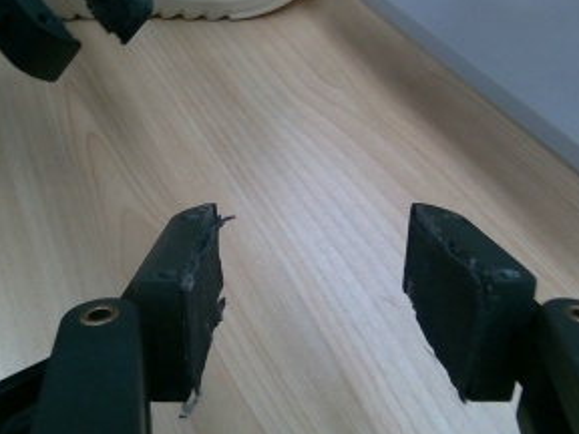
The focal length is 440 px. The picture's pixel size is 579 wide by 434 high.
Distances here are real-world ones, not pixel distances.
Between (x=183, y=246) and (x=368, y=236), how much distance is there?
4.89 inches

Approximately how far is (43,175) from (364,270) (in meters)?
0.174

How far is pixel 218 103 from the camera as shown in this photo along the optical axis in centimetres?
24.3

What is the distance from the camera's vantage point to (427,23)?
24.7 cm

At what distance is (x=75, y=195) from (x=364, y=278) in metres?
0.150

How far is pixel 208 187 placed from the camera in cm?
21.5

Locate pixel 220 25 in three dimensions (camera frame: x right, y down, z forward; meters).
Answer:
(-0.044, -0.123, 0.276)

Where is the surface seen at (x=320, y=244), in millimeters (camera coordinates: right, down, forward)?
(14, 12, 195)

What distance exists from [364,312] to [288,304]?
0.103ft

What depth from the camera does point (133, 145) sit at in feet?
0.765

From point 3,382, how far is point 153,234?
143mm

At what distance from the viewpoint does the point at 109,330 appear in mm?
67

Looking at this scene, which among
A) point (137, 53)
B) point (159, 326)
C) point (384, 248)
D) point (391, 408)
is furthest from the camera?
point (137, 53)

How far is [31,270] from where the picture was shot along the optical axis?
0.201m

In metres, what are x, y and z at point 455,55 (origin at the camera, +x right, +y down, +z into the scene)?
(0.088, -0.086, 0.234)

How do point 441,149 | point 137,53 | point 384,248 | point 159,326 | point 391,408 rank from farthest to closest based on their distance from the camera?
point 137,53 > point 441,149 > point 384,248 > point 391,408 > point 159,326

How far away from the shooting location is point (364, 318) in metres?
0.178

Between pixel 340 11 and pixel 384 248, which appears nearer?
pixel 384 248

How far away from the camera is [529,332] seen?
0.072 m

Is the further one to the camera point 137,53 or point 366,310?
point 137,53

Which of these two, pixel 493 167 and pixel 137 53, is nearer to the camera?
pixel 493 167

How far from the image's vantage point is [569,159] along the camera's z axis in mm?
203

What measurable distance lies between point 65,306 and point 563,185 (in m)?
0.230
